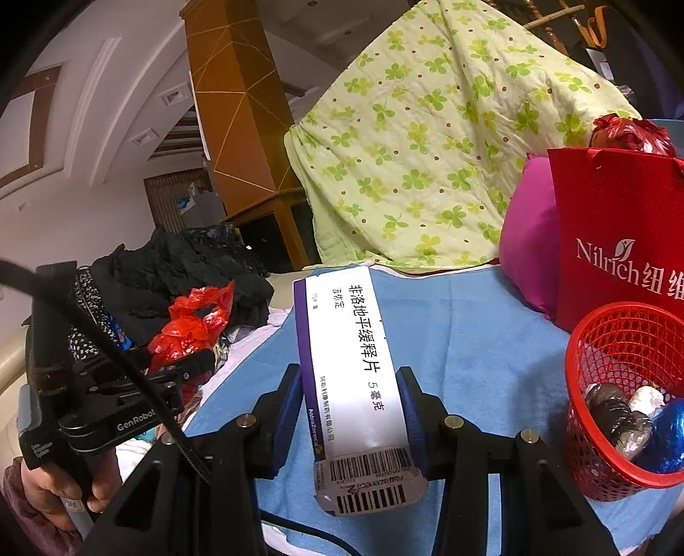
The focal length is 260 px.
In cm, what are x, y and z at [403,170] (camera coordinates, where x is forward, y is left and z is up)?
(101.0, -24.4, 55.8)

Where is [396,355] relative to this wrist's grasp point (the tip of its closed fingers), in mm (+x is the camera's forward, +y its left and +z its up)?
(376, -97, -71)

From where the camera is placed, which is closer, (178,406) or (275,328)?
(178,406)

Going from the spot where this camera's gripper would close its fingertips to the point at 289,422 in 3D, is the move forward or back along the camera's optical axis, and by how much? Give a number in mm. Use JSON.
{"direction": "back", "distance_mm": 38}

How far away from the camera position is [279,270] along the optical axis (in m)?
1.29

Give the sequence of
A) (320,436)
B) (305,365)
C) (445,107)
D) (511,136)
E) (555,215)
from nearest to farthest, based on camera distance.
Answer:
(320,436) → (305,365) → (555,215) → (511,136) → (445,107)

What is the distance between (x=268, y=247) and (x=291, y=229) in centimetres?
16.6

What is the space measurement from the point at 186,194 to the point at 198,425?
4.65 metres

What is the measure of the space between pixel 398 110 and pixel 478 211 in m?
0.56

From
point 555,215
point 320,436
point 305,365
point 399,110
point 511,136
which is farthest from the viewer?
point 399,110

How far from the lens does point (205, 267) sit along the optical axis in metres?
0.75

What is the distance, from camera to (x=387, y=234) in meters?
1.02

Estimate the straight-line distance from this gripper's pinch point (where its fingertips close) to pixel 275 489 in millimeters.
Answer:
298

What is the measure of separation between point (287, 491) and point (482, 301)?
0.56 m

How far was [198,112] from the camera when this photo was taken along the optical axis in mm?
1032

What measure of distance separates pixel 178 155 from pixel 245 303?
182.08 inches

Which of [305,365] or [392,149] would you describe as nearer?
[305,365]

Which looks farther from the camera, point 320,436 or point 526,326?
point 526,326

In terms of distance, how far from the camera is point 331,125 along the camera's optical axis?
106.1 centimetres

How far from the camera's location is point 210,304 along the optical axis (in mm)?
211

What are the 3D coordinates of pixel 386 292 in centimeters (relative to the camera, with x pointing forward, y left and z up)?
(79.3, -12.3, 2.7)

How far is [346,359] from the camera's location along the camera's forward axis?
11.8cm

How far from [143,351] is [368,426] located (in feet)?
0.67

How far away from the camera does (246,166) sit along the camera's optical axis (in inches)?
43.19

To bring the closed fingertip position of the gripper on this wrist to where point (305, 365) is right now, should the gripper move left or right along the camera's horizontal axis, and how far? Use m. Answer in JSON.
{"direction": "left", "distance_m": 0.020}

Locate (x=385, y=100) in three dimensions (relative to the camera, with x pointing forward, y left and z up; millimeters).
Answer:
(910, -176, 892)

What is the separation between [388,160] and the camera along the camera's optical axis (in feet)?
3.34
